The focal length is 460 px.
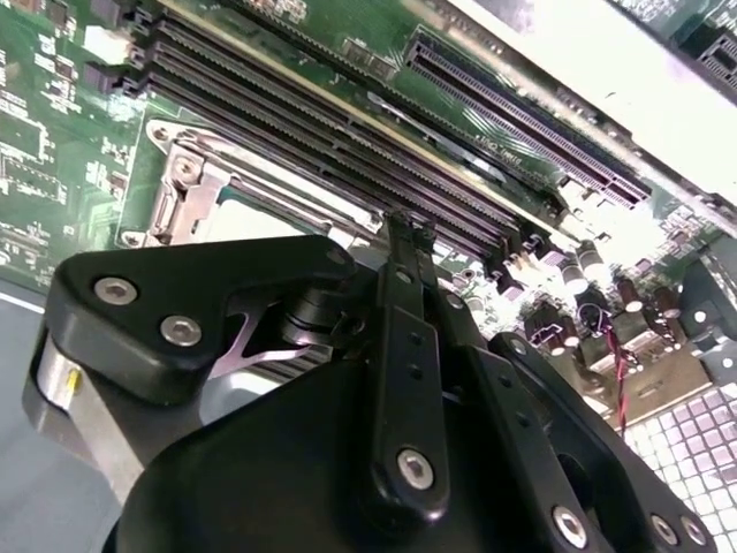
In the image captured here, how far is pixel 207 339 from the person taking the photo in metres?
0.07

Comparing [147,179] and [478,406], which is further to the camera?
[147,179]

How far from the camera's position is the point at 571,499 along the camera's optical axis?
0.07 meters

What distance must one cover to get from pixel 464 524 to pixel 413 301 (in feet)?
0.18

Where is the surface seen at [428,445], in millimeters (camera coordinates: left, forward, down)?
(-9, 67, 25)

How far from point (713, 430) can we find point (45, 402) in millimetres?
197

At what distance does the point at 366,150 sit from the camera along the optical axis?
15.1cm

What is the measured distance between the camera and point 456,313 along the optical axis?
0.12 m

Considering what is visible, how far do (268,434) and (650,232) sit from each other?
0.16m

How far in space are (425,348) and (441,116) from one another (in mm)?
84

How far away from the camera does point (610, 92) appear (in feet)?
0.22

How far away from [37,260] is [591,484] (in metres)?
0.23

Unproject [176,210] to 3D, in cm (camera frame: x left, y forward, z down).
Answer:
(7.1, 17.0, -2.4)

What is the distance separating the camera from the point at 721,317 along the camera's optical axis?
16.4cm

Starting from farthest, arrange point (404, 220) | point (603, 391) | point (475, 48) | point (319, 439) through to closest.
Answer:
point (603, 391) > point (404, 220) > point (475, 48) > point (319, 439)

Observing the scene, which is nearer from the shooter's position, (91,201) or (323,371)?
(323,371)

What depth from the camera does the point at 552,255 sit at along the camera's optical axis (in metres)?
0.15

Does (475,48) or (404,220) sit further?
(404,220)

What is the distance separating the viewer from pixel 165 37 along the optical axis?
0.13 metres

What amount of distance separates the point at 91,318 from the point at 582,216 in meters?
0.15

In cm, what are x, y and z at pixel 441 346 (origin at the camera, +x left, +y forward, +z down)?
(-1.8, 10.8, 1.7)

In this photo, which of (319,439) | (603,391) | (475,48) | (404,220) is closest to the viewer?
(319,439)

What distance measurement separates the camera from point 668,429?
0.17 meters
